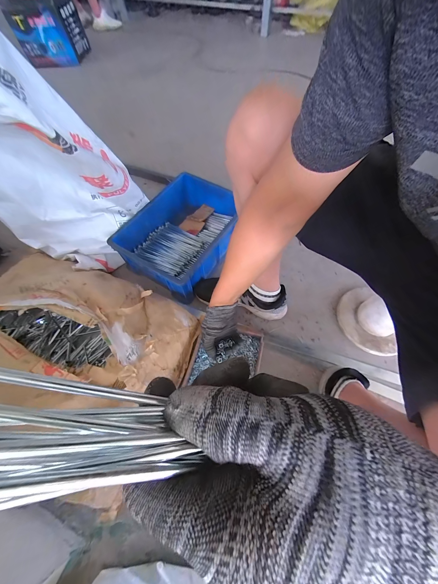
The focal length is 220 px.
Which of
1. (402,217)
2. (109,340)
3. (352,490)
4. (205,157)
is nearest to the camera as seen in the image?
(352,490)

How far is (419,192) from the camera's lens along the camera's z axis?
8.51 inches

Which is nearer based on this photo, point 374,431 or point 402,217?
point 374,431

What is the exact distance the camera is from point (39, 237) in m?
0.721

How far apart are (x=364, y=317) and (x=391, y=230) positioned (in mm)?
377

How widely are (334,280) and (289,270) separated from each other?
0.502 ft

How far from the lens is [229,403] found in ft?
0.283

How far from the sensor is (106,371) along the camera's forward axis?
520mm

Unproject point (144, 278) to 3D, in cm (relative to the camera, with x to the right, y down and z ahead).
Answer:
(-28.8, -5.1, 85.1)

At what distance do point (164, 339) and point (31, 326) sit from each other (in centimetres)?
40.9

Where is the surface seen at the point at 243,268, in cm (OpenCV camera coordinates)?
(4.4, -4.3, 40.0)

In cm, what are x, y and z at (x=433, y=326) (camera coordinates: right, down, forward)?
(29.5, 4.8, 30.3)

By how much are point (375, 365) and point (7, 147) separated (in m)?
1.062

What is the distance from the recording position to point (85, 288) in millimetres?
611

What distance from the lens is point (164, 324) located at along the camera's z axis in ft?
2.005

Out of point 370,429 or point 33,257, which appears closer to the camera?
point 370,429

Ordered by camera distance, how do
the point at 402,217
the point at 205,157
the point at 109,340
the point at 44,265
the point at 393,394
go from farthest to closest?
the point at 205,157
the point at 44,265
the point at 393,394
the point at 109,340
the point at 402,217

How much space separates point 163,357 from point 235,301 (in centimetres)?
24.8

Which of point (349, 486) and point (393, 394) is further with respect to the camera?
point (393, 394)

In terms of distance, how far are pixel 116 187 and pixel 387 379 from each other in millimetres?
889

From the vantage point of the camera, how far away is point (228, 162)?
1.276ft

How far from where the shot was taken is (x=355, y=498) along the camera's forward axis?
0.070 m

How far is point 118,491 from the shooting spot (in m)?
0.475
